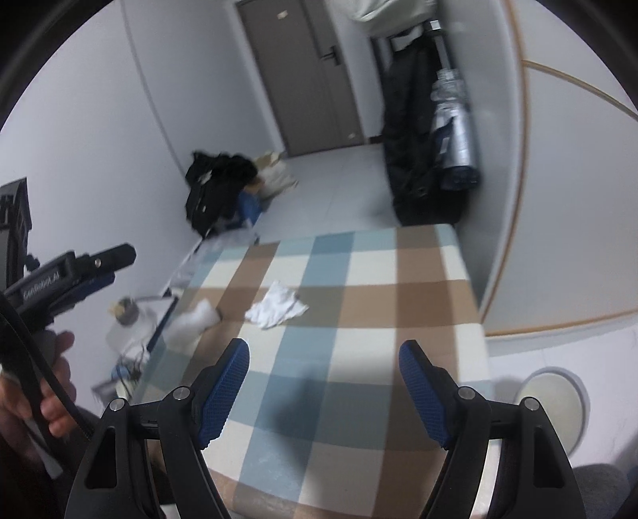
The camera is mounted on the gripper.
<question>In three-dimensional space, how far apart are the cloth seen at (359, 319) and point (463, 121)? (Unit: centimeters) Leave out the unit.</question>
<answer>35.9</answer>
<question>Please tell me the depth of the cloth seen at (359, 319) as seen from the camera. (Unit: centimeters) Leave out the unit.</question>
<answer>26.4</answer>
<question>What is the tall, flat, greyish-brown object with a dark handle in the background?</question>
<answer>A door</answer>
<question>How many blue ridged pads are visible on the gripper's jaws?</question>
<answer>There are two blue ridged pads.</answer>
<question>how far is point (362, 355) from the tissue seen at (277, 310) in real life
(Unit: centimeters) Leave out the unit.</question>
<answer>11.5</answer>
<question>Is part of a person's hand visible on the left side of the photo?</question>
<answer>Yes, it is.</answer>
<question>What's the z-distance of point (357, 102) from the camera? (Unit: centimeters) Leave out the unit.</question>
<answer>187.3</answer>
